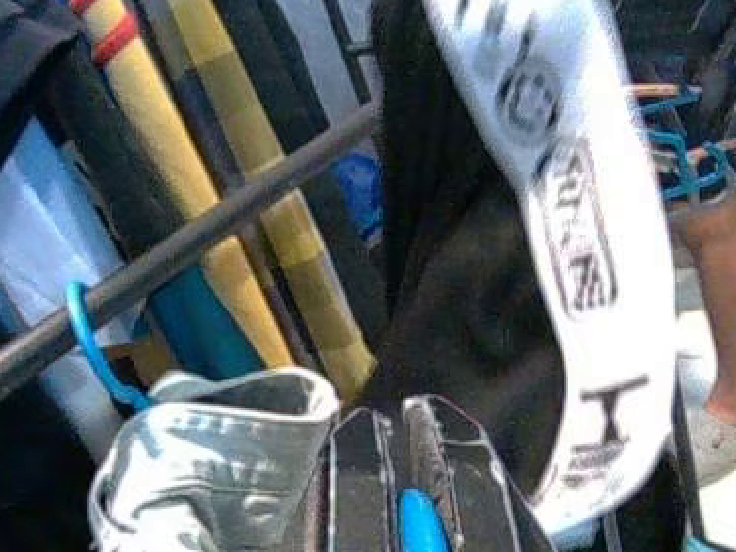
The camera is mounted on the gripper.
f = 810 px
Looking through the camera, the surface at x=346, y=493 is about 8.3 cm away.
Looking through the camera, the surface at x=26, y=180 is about 38.6 cm away.
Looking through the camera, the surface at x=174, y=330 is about 51.9 cm away.
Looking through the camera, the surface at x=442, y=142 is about 20.1 cm away.
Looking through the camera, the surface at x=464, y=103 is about 18.8 cm away.
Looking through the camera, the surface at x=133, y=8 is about 44.0 cm away.
